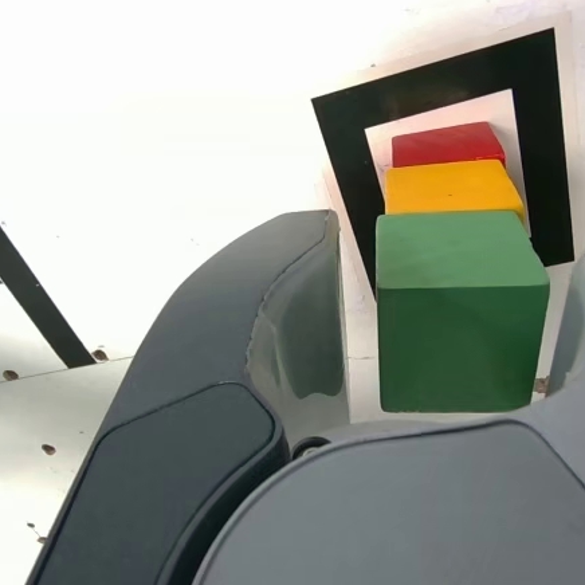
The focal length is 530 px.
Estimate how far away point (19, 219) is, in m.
0.258
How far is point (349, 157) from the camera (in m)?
0.229
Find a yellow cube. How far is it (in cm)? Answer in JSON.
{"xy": [476, 185], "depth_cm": 17.0}
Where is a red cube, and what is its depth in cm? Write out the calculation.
Location: (462, 142)
Opposite edges: (392, 145), (499, 144)
Apparent size = sqrt((499 - 392)^2 + (145 - 144)^2) = 107 px
Physical size: about 4.2 cm
Distance = focal length * physical size / apparent size = 530 * 4.2 / 107 = 20.8 cm
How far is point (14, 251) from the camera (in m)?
0.268
